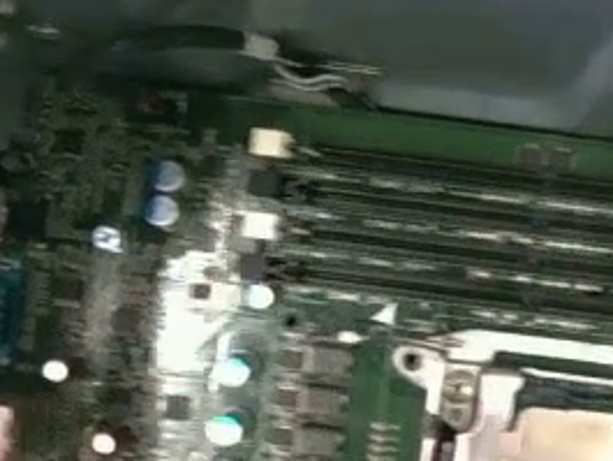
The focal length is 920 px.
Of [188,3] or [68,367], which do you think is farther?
[68,367]

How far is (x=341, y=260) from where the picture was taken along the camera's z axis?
23.9 cm

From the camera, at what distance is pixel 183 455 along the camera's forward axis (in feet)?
0.800

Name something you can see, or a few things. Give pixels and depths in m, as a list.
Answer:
- cpu cover (479, 397): 0.229 m

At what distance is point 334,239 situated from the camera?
0.238 metres

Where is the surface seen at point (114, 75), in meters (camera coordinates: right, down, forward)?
(-0.048, -0.040, 0.246)

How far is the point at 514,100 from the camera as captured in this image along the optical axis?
0.211 m

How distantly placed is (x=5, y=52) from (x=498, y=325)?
0.131m

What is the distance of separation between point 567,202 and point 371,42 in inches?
2.96

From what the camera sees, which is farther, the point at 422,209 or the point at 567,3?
the point at 422,209

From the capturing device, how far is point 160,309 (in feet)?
0.806

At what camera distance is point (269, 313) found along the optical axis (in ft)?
0.795

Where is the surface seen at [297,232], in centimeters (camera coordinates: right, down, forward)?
(-0.2, 0.1, 23.5)

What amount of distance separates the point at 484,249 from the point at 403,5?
9.3cm

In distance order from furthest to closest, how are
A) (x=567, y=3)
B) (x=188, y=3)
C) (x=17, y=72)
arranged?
(x=17, y=72)
(x=188, y=3)
(x=567, y=3)

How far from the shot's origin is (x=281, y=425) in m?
0.240

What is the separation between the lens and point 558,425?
0.224m

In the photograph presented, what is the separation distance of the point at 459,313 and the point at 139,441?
89 mm
